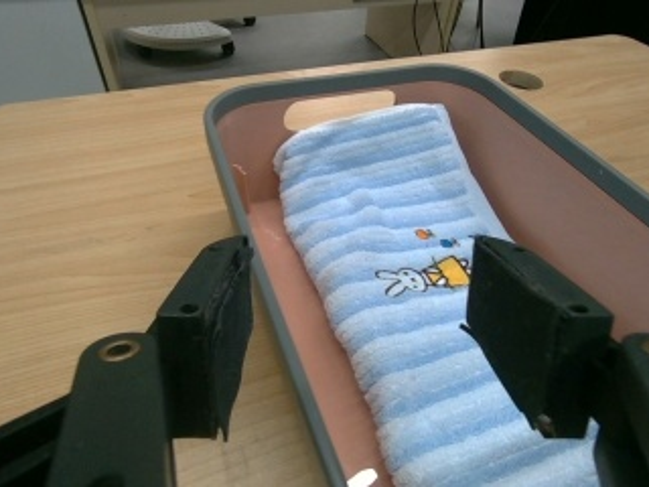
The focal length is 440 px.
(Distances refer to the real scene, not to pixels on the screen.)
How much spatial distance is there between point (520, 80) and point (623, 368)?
0.519 m

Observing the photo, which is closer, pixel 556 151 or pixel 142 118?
pixel 556 151

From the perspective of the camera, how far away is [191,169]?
0.352m

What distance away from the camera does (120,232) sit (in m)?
0.299

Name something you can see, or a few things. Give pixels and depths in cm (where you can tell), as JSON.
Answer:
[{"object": "tray", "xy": [240, 193]}, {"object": "towel", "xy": [392, 264], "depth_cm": 26.2}]

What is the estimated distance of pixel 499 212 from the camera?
305 millimetres

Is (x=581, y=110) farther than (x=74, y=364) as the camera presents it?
Yes

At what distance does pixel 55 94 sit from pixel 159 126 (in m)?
1.074

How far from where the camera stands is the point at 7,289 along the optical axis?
0.261 metres

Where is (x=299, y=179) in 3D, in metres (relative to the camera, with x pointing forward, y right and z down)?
(0.294, -0.017, -0.043)

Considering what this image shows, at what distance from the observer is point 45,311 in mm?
251

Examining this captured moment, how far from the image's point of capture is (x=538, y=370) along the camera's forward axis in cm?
7.6

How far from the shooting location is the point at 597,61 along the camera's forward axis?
1.820 ft

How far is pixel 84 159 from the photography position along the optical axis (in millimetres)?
354

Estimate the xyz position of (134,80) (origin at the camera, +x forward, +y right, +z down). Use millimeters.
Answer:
(1615, -706, -608)

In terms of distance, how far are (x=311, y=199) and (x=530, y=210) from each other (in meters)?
0.139

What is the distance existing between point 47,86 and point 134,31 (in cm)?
63.4

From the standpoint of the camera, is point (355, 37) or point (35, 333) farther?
point (355, 37)
